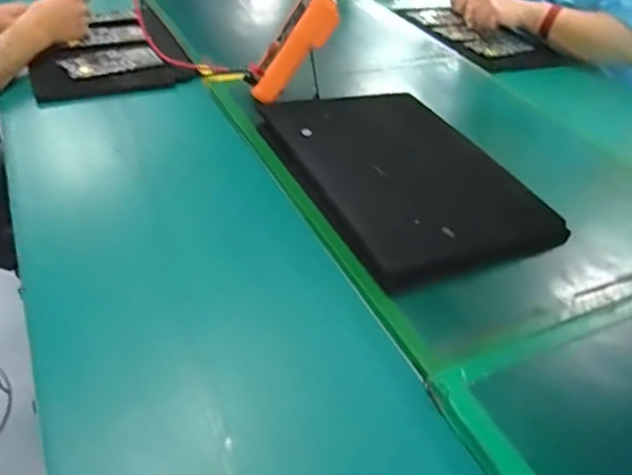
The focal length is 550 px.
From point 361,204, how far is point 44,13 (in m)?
0.598

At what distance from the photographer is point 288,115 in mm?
719

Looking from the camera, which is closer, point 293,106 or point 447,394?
point 447,394

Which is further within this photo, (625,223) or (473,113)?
(473,113)

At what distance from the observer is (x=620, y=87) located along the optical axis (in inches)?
43.61

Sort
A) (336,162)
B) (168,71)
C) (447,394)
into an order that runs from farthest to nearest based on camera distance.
1. (168,71)
2. (336,162)
3. (447,394)

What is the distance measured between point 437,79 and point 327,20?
692 millimetres

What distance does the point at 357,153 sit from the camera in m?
0.674

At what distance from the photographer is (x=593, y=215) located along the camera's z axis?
1.191 m

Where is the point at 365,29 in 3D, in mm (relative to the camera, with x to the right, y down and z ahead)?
(119, -499, 1316)

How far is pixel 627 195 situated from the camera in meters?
1.109

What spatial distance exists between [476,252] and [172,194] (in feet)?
1.321

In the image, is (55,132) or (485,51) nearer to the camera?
(55,132)

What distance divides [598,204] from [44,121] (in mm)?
1075

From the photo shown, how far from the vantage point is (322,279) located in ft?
2.293

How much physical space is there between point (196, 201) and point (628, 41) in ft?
2.750

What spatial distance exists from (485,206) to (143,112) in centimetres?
48.2

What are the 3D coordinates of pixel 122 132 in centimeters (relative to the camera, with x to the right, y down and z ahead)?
(-26.1, -14.2, 74.3)

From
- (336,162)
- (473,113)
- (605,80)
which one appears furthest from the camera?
(473,113)

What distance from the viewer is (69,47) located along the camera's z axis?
2.908ft

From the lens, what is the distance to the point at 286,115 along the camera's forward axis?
0.717 meters

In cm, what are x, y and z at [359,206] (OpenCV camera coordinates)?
(4.7, -3.3, 59.2)

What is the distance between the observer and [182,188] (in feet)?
2.414
